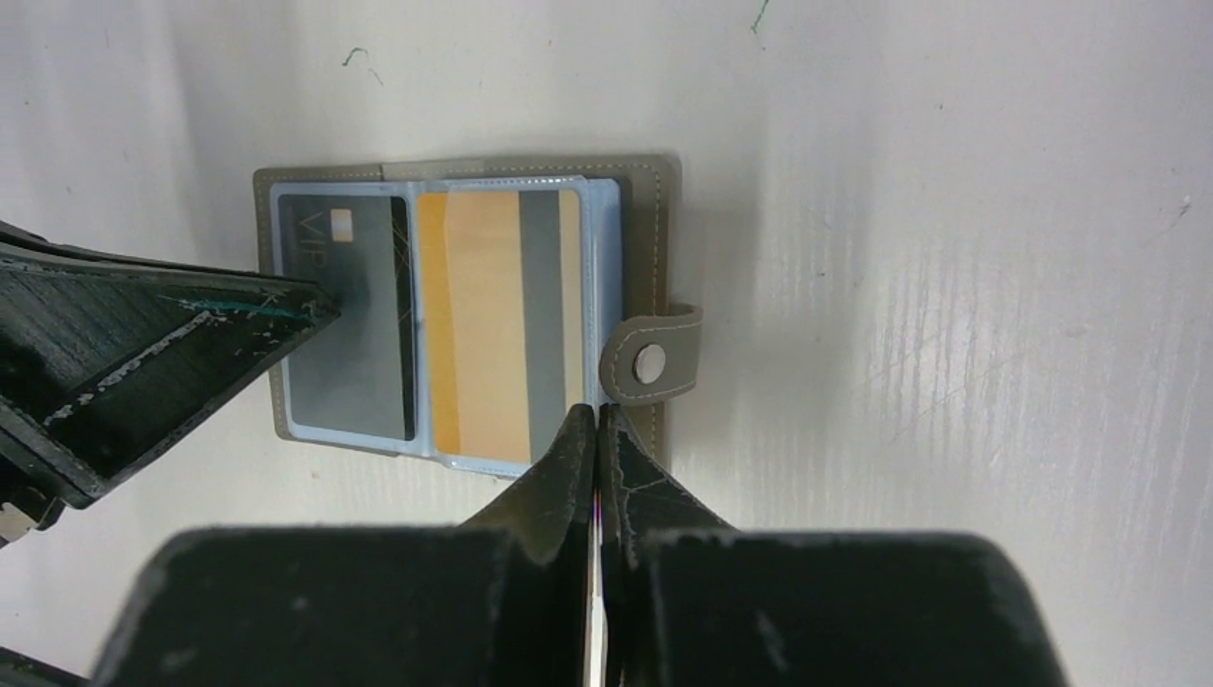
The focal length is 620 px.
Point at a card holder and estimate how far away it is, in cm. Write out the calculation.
Position in the image: (465, 185)
Opposite edges: (473, 159), (488, 472)
Span in pixels = sqrt((488 - 473)**2 + (472 - 159)**2) = 313 px
True span ~ 10.2 cm
Distance = focal length * true span / span in pixels = 620 * 10.2 / 313 = 20.2 cm
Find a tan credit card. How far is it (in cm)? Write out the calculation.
Position in the image: (498, 236)
Opposite edges: (497, 191), (503, 460)
Span in pixels = sqrt((503 - 497)**2 + (460 - 191)**2) = 269 px
True span ~ 8.4 cm
Distance = focal length * true span / span in pixels = 620 * 8.4 / 269 = 19.4 cm
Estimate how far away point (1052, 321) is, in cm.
15.0
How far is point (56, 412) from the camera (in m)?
0.160
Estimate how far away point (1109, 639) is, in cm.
15.9
